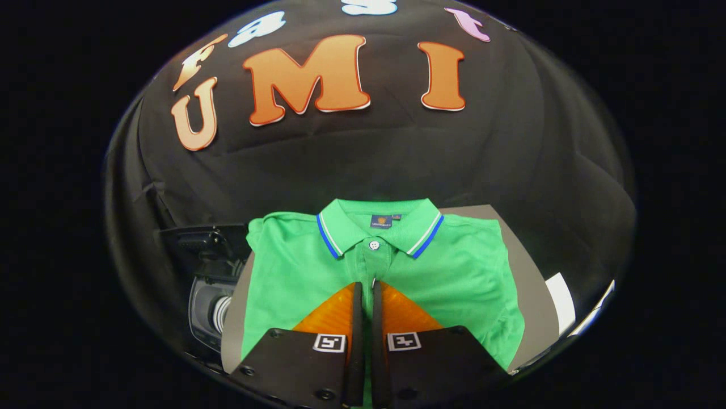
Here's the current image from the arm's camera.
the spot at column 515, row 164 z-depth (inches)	25
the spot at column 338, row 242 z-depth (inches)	8
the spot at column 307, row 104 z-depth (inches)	18
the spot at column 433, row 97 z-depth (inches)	18
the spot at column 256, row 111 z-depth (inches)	17
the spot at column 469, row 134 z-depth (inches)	22
